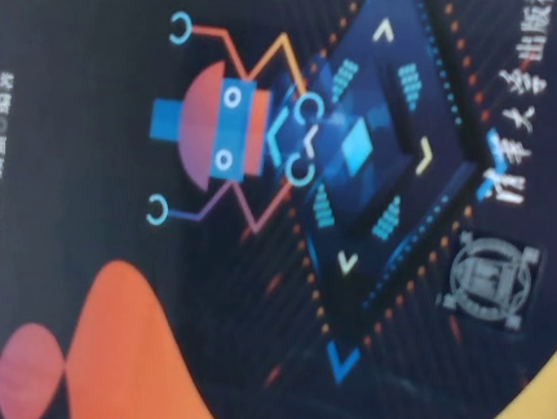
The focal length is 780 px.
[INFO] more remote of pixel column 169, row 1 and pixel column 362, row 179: pixel column 169, row 1
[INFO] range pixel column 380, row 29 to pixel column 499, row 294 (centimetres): 5.1
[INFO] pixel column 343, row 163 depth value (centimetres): 14.4
